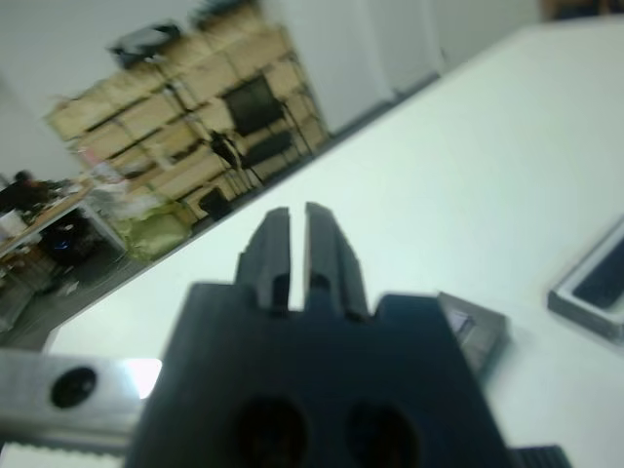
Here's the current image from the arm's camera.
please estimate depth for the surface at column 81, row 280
9.3 feet.

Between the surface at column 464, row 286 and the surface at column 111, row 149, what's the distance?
10.6 feet.

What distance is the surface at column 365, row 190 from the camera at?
1.6 feet.

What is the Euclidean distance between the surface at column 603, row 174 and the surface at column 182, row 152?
10.0 feet.

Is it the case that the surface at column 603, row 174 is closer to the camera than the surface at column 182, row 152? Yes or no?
Yes.

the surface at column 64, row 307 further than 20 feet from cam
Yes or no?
No.

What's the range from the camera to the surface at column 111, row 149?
9.0 feet.

